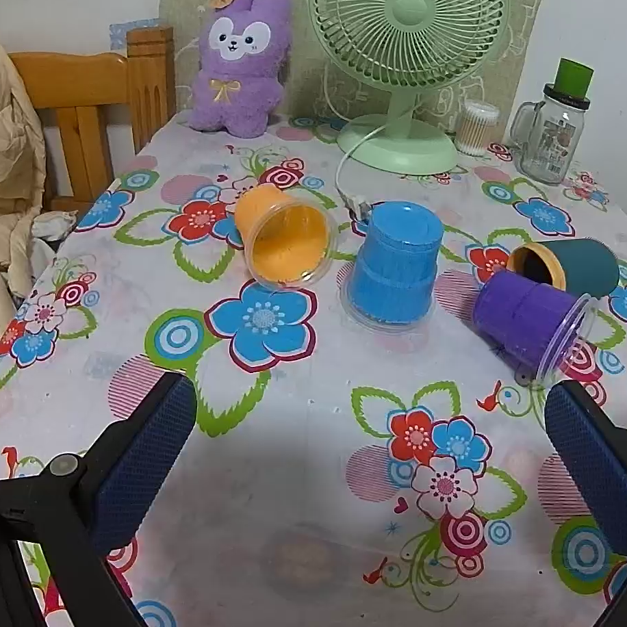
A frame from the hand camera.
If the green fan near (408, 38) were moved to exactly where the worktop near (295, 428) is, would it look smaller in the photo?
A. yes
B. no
B
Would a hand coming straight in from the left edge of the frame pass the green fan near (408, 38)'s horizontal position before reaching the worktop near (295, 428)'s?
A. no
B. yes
A
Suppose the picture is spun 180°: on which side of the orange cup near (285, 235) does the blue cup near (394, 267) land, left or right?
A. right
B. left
B
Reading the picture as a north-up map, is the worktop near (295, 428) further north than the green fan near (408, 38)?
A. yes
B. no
B
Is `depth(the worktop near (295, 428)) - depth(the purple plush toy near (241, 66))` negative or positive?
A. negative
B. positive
A
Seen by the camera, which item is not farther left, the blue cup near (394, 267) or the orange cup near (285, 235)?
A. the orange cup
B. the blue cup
B
